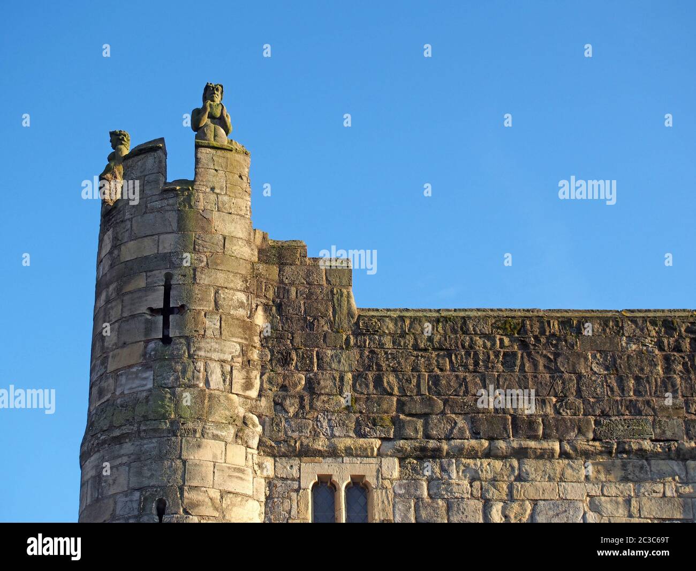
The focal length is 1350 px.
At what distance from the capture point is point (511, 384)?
664 inches

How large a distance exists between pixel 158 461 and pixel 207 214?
326cm

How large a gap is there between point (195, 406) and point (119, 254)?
2.37 metres

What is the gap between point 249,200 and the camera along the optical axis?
56.8ft

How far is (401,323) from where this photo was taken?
56.2ft

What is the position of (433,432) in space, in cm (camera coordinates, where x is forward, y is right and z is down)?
(1653, 105, 180)

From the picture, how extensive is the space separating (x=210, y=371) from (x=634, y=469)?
5329 mm

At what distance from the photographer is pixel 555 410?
1678 cm

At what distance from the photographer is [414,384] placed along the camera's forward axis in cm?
1680

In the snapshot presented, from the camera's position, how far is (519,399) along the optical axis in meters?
16.8

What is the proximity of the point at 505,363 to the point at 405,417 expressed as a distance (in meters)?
1.48

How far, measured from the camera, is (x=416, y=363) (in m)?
16.9

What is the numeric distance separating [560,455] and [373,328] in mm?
2791

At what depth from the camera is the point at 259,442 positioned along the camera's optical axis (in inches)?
638

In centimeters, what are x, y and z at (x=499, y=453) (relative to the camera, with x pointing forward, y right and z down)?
(1647, 184, 204)

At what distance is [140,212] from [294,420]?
325cm

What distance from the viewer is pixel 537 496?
16.3 metres

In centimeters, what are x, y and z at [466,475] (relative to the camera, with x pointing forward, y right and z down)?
(1634, 144, 229)
